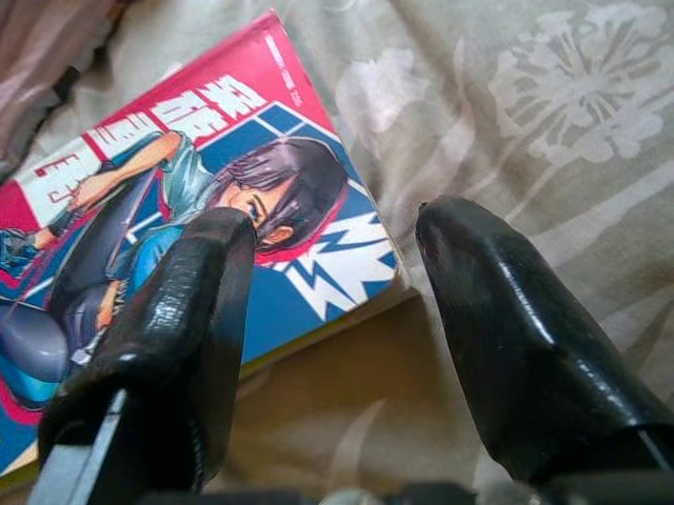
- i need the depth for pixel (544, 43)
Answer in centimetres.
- 14.6 centimetres
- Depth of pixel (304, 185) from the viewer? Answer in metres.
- 0.145 metres
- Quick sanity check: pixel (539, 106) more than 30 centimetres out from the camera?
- no
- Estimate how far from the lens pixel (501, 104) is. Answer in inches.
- 5.6 inches
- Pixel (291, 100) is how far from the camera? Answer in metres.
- 0.167 metres
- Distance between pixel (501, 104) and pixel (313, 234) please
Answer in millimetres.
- 78 millimetres
